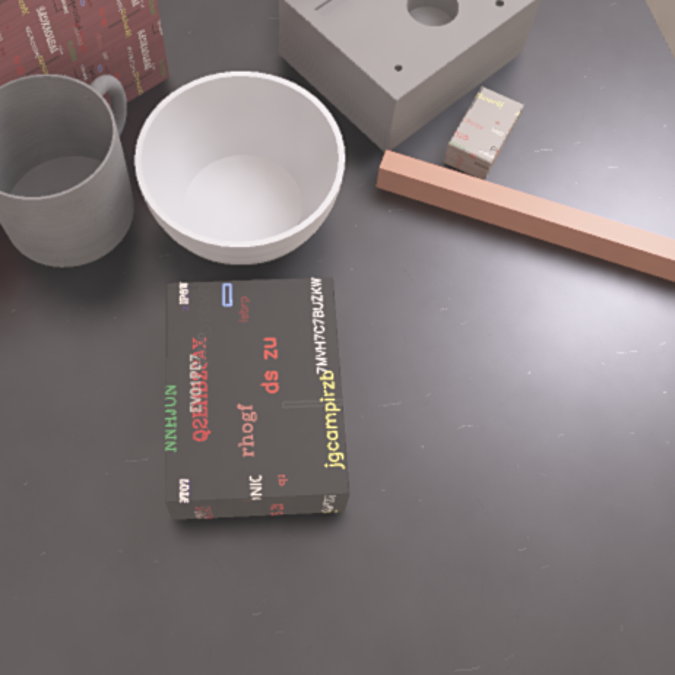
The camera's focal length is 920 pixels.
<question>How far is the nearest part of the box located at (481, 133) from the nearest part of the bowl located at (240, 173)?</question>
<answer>About 8.3 centimetres</answer>
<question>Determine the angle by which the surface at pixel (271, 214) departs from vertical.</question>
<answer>About 90°</answer>
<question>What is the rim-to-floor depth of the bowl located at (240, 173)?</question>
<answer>About 5.7 centimetres</answer>
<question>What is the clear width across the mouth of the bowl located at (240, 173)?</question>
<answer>About 12.0 centimetres</answer>
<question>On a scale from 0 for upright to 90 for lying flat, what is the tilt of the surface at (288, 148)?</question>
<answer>About 31°</answer>
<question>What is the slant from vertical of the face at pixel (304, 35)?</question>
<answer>About 0°</answer>
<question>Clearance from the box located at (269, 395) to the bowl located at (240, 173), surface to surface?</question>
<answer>About 1.3 centimetres</answer>
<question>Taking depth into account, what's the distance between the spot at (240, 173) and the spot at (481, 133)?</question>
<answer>About 16.4 centimetres</answer>
